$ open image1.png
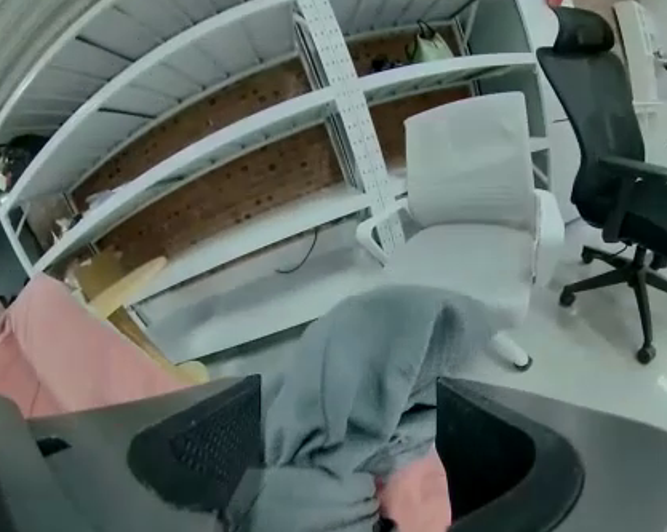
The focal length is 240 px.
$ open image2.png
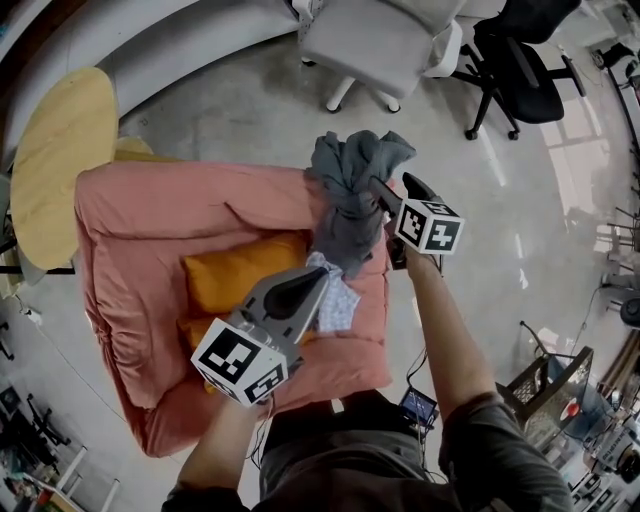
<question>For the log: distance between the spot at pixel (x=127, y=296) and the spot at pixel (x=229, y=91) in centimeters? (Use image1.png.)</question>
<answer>~137.9 cm</answer>
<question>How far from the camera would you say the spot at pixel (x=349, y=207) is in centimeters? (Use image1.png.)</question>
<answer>The spot at pixel (x=349, y=207) sits about 99.0 cm away.</answer>
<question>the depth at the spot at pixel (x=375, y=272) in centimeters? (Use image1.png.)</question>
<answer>I'd say 127.6 cm.</answer>
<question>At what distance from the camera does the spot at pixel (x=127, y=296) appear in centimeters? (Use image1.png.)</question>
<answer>Maybe 55.8 cm.</answer>
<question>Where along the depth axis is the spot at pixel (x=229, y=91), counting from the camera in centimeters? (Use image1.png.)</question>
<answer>It's about 127.0 cm away.</answer>
